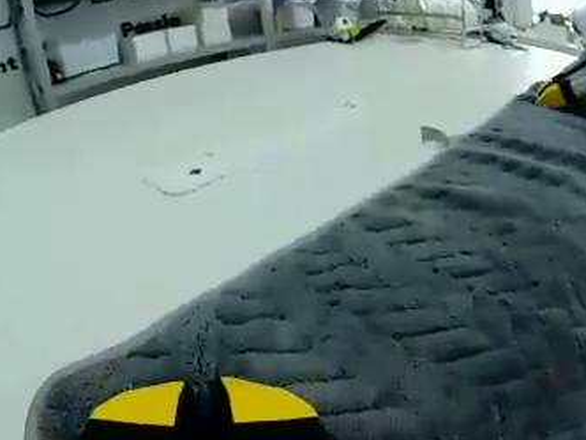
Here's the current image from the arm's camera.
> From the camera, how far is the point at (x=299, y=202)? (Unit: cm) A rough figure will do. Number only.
24
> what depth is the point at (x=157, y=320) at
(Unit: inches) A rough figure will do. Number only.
6
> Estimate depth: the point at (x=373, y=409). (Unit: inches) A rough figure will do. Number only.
4
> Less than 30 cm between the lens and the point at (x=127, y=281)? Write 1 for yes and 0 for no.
1
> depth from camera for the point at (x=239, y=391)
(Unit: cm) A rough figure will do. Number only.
10
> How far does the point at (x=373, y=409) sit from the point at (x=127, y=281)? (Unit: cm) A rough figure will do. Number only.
13
